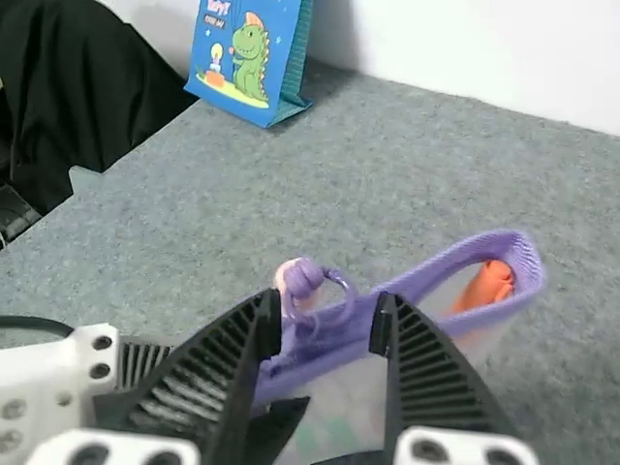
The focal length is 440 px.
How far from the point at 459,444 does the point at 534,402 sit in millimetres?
281

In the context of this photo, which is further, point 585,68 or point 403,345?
point 585,68

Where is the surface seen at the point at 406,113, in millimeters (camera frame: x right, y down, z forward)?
(122, -136, 527)

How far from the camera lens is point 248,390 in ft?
0.333

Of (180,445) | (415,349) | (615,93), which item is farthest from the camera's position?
(615,93)

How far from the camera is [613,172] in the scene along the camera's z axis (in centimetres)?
39.4

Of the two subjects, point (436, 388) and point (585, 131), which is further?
point (585, 131)

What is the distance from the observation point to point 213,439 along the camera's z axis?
77mm

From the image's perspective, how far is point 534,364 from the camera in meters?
0.324

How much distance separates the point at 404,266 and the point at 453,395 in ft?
1.033

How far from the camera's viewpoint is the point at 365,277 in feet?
1.318

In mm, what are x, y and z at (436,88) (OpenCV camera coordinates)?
(159, -167, 530)

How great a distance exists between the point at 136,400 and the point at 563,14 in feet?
1.493

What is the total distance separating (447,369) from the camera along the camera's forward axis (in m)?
0.099

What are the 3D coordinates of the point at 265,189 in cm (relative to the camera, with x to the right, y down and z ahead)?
(-4.4, -4.4, 50.3)

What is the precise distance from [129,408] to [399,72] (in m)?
0.543

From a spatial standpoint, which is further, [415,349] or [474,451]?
[415,349]

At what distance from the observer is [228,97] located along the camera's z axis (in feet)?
1.937

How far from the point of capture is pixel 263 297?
0.126 m

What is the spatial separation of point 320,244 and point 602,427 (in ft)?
0.852

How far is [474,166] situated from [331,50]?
27.1 cm

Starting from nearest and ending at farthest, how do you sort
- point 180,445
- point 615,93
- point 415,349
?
point 180,445, point 415,349, point 615,93

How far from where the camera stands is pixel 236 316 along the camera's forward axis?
0.116m
